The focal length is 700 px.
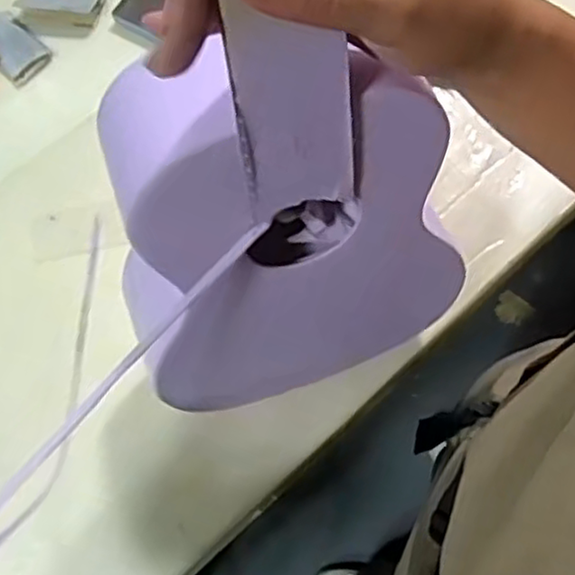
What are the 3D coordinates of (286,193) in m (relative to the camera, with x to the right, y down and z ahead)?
(0.000, -0.041, 0.302)

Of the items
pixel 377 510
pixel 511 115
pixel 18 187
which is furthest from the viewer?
pixel 377 510

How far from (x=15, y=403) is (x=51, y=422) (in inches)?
1.22

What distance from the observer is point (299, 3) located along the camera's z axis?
20.8 centimetres

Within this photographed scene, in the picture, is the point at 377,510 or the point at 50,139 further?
the point at 377,510

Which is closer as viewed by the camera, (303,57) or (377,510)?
(303,57)

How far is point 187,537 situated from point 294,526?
2.219 feet

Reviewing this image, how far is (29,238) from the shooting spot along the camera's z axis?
1.853 feet

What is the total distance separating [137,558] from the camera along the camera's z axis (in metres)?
0.491

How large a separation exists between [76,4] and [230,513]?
0.442 metres

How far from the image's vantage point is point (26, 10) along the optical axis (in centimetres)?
61.3

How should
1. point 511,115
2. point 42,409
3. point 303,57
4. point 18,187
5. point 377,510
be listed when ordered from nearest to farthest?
point 303,57 < point 511,115 < point 42,409 < point 18,187 < point 377,510

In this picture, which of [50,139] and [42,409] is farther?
[50,139]

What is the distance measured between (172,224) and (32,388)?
278 millimetres

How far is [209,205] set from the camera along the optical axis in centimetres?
29.9

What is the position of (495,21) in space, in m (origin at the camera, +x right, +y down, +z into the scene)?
(0.074, -0.094, 0.239)

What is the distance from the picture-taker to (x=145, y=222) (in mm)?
298

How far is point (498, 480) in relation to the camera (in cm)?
28.0

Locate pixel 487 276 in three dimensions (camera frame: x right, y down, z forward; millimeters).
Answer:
(154, -9, 526)

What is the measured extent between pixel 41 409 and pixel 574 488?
40.6 centimetres

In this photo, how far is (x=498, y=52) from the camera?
24.8 cm

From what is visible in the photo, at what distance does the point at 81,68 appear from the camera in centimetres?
60.2

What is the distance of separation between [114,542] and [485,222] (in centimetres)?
35.6
